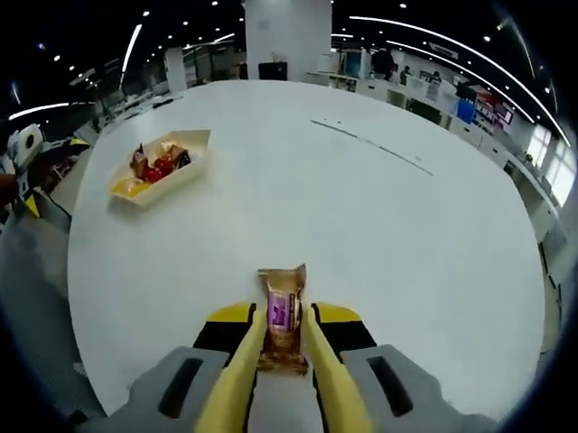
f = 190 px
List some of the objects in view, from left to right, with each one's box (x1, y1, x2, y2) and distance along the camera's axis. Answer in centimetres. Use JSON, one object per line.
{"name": "beige tray", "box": [108, 130, 210, 207], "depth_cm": 31.8}
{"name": "yellow wrapped snack", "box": [112, 178, 151, 198], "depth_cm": 21.0}
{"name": "red wrapped candy", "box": [140, 166, 165, 183], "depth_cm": 23.4}
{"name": "red wrapped candy", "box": [154, 154, 175, 176], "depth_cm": 23.9}
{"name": "black chair", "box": [258, 62, 288, 81], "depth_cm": 207.6}

